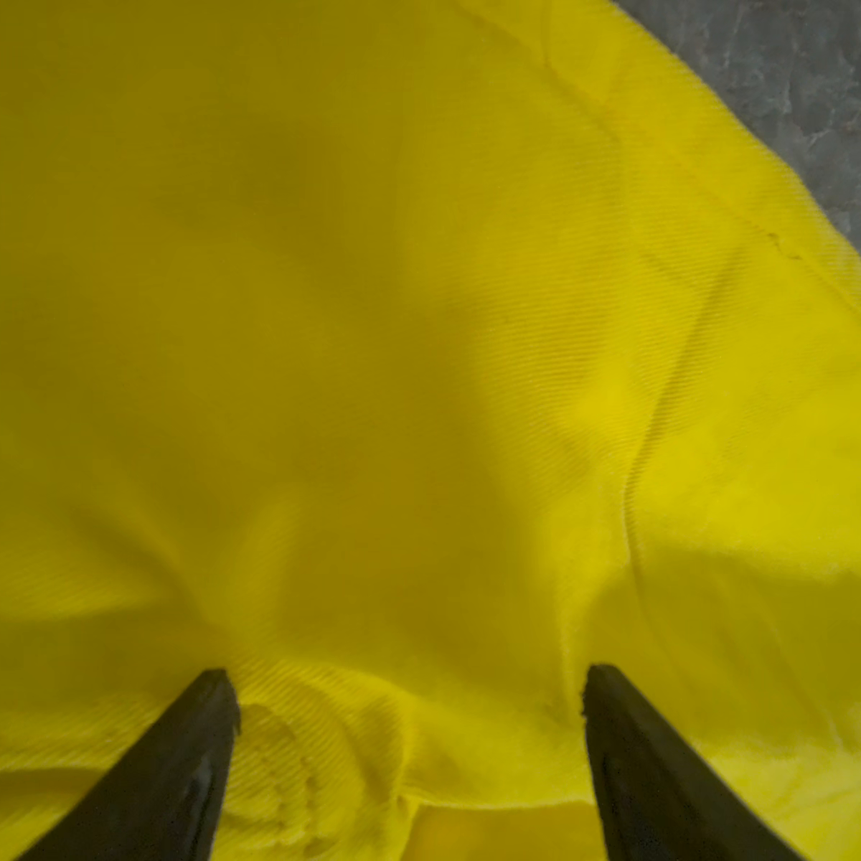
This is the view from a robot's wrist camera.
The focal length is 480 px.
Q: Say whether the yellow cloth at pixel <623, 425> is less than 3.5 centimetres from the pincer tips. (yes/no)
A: no
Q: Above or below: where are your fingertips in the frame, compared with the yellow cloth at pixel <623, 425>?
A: below
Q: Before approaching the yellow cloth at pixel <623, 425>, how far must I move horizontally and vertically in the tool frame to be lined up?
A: right: 5.8 centimetres, up: 3.2 centimetres
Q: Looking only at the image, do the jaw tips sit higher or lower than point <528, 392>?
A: lower
